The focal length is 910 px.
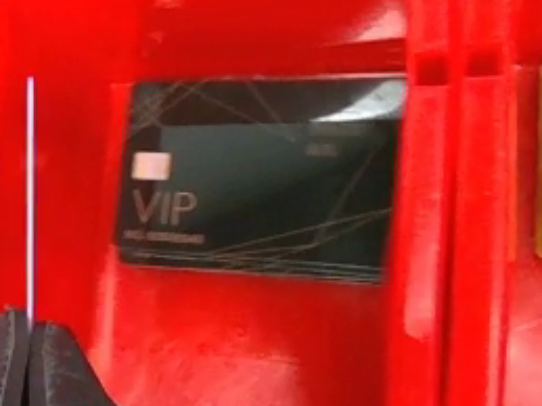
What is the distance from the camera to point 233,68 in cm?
27.8

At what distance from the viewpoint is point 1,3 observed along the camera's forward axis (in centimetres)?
22.9

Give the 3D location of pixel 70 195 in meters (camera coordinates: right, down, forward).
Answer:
(-0.061, -0.002, 0.269)

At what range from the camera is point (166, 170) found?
28.5cm

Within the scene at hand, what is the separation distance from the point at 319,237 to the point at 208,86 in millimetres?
58

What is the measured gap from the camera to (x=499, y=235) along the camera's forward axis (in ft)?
0.64

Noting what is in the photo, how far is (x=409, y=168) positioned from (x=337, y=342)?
0.08m

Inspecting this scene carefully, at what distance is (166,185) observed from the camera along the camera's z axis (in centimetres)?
28.4

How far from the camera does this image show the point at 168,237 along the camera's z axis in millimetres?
282

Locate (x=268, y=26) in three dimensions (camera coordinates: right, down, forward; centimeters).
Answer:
(-0.2, -4.6, 24.6)

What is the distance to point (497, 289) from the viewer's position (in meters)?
0.20

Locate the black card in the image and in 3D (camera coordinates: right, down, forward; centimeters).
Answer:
(256, 178), at (-0.6, -0.7, 27.8)

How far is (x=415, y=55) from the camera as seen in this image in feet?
0.68

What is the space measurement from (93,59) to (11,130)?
0.04 meters
